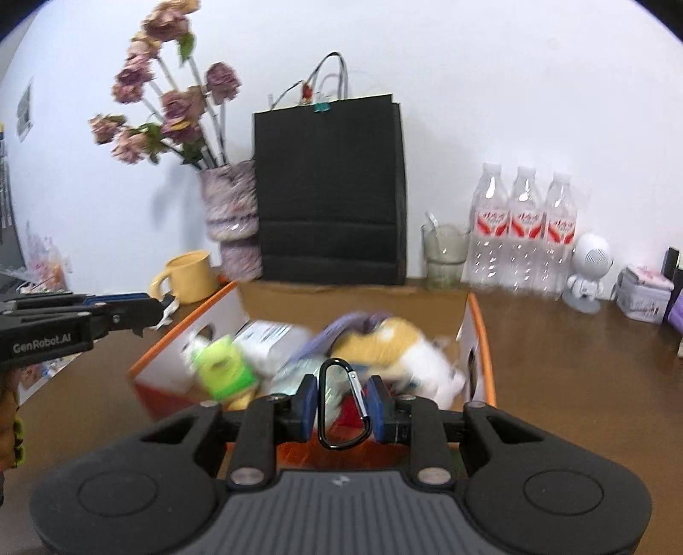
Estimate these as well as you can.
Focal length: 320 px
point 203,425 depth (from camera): 2.9 inches
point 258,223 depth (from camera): 21.7 inches
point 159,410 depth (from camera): 10.7 inches
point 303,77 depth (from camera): 19.6 inches
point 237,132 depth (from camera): 23.4 inches
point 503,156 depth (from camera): 18.0 inches
